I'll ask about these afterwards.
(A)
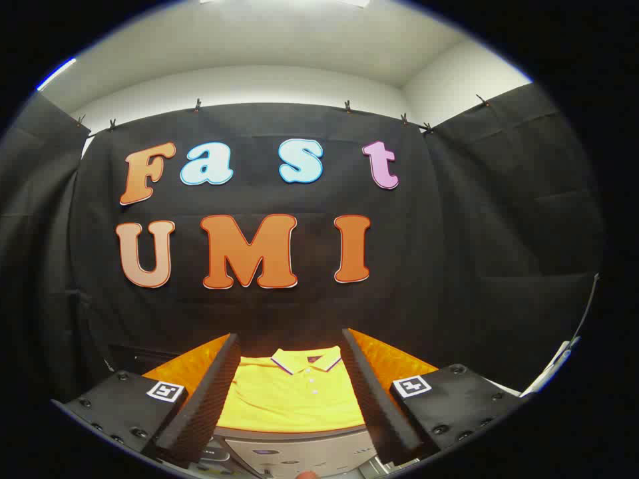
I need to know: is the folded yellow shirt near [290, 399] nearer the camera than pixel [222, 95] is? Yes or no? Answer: Yes
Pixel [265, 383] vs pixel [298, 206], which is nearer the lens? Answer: Pixel [265, 383]
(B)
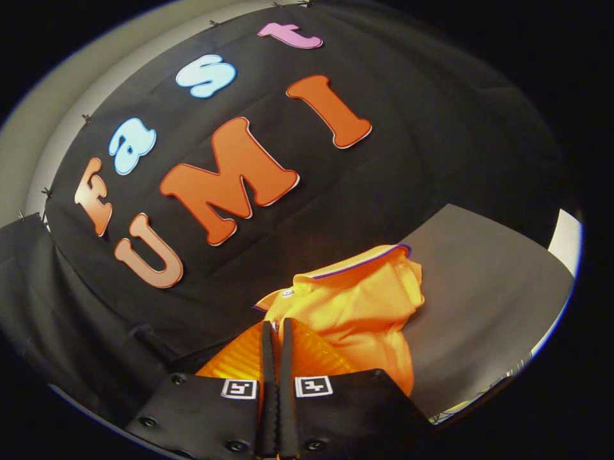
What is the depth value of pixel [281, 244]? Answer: 0.683m
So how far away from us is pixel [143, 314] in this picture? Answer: 0.664m
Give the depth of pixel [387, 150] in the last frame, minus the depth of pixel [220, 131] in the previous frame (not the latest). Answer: -0.150m
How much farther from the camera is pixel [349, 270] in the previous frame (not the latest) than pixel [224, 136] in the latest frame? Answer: 0.371m
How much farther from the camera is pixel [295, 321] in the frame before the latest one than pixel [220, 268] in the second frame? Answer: 0.155m
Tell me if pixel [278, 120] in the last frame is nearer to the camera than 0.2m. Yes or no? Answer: No
